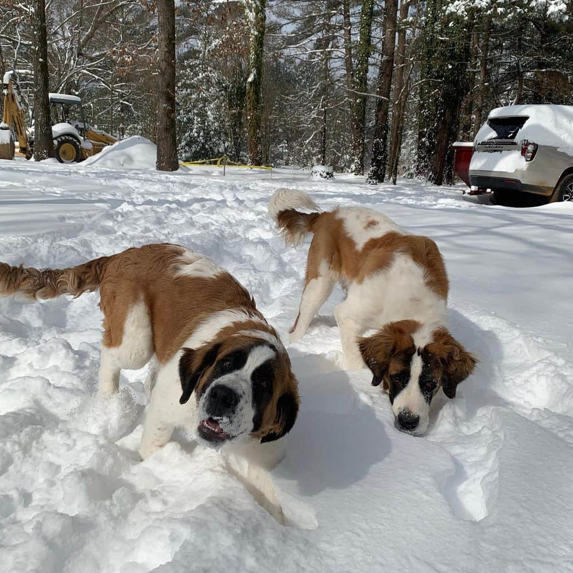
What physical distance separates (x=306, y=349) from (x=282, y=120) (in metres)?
35.7

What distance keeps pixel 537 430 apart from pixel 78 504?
2319mm

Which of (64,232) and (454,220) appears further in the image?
(454,220)

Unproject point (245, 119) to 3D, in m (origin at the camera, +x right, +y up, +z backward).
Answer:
(-2.84, 11.60, -33.39)

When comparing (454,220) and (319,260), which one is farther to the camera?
(454,220)

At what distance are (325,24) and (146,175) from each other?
17.0m

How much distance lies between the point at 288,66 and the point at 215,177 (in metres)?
24.6

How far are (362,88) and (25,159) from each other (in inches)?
607

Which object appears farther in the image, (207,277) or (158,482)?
(207,277)

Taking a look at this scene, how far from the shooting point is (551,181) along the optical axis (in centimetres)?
1098

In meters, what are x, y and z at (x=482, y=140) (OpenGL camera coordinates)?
(4.91, 3.65, -12.09)

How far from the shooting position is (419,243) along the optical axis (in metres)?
4.05

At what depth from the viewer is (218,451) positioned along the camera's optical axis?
2528 mm

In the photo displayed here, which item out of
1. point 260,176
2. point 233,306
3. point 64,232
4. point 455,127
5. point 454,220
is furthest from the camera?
point 455,127

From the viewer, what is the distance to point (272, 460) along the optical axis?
248cm

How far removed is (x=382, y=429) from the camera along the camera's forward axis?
9.35 ft

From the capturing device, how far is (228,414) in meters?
2.11

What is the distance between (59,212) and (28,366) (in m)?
4.29

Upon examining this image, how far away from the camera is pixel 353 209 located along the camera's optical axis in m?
4.80

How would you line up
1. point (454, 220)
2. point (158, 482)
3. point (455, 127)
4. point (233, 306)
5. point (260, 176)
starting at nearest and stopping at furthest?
point (158, 482) → point (233, 306) → point (454, 220) → point (260, 176) → point (455, 127)

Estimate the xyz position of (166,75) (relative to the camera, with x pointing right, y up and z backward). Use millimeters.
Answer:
(-3913, 6859, -15596)

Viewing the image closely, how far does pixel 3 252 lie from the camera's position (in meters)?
5.08

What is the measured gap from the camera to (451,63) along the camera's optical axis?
1958 cm
